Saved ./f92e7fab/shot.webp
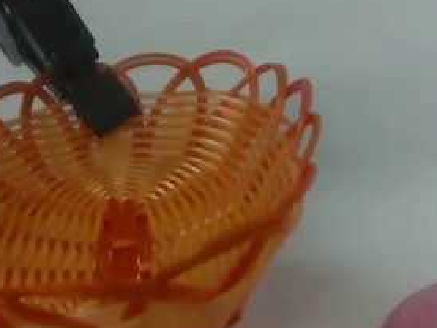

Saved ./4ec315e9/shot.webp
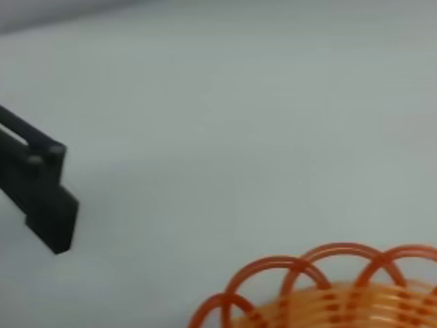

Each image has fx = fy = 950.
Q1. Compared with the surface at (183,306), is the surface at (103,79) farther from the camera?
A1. Yes.

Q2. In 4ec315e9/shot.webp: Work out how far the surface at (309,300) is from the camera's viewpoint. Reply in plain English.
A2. Approximately 34.5cm.

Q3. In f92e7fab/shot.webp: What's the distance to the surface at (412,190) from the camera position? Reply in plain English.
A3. It's roughly 40.8cm from the lens.

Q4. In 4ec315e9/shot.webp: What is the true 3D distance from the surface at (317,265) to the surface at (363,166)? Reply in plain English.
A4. Straight line: 9.2cm.

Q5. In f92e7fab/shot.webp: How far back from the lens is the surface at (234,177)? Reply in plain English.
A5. It's roughly 35.0cm from the lens.

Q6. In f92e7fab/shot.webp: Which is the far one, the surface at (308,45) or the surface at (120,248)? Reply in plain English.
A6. The surface at (308,45) is the farther one.

